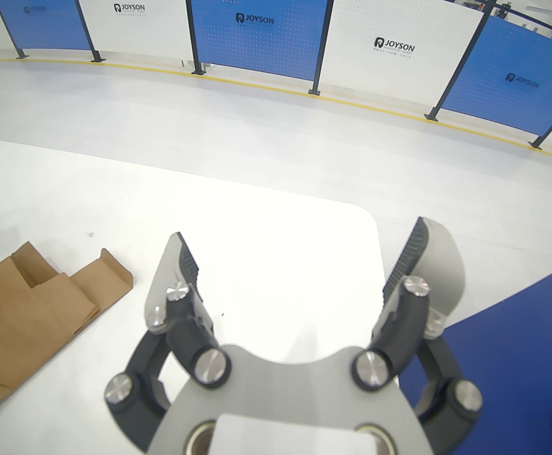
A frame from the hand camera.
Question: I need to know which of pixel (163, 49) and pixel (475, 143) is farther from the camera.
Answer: Pixel (163, 49).

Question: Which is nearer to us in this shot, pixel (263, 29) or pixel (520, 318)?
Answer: Pixel (520, 318).

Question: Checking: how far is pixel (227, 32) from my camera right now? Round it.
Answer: Approx. 2.3 m.

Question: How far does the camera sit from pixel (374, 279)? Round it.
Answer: Approx. 0.3 m.

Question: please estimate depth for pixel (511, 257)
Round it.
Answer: Approx. 1.3 m.

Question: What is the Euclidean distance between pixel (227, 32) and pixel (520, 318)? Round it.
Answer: Approx. 3.2 m.

